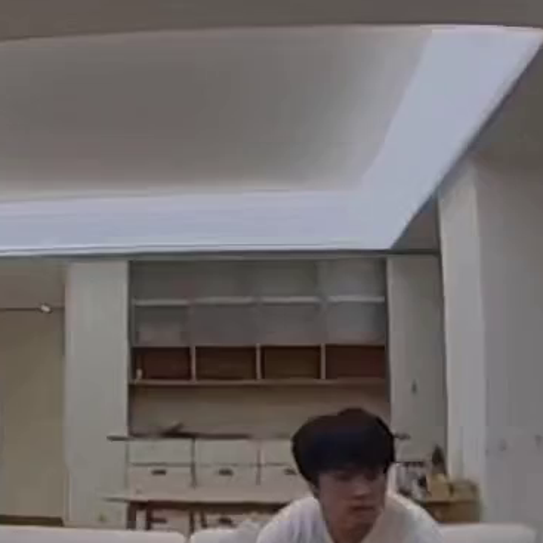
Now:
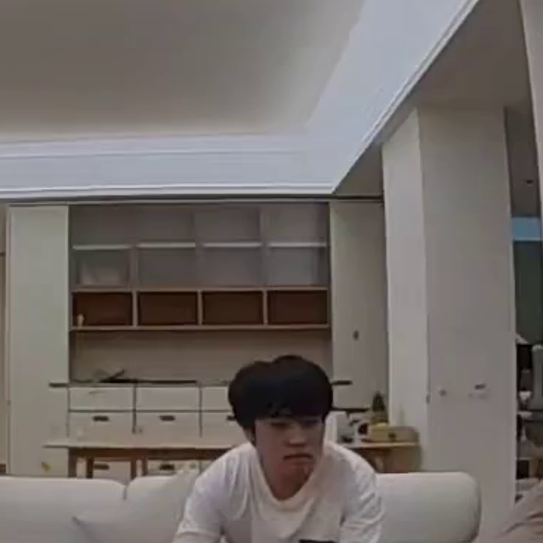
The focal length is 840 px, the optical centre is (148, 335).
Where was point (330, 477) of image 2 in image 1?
[392, 528]
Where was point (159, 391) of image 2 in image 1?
[216, 445]
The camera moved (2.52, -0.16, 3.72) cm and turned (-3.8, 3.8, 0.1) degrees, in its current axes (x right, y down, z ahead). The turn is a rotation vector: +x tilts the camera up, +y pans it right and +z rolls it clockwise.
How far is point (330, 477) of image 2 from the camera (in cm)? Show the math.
Same point in image 1: (392, 528)
Lens distortion: too large to triangulate
Depth ≈ 192.7 cm
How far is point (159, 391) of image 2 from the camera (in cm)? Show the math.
Same point in image 1: (216, 445)
Lens distortion: small
With the camera's turn undone = (216, 445) rotated by (3.8, -3.8, -0.1) degrees = (160, 388)
Parallax in y = 388 − 391 = -3 px, too small to triangulate
Depth ≈ 608.1 cm
